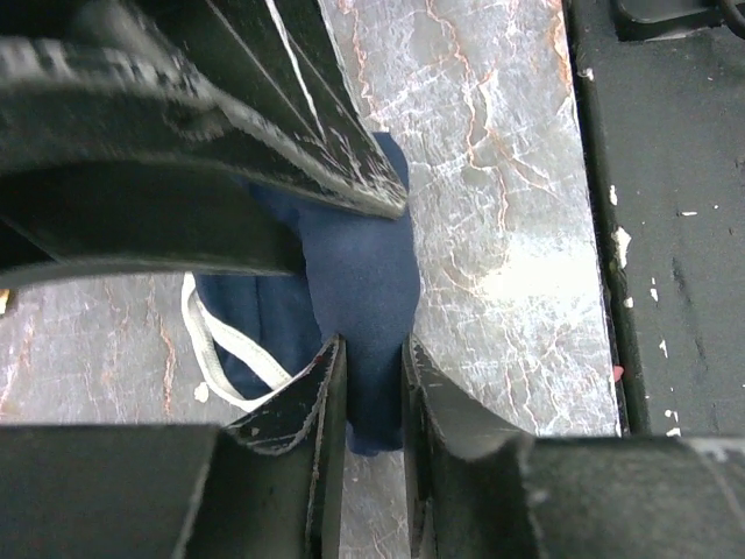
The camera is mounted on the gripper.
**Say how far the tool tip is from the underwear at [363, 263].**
From the end effector fingertips to the underwear at [363, 263] it is 29 mm.

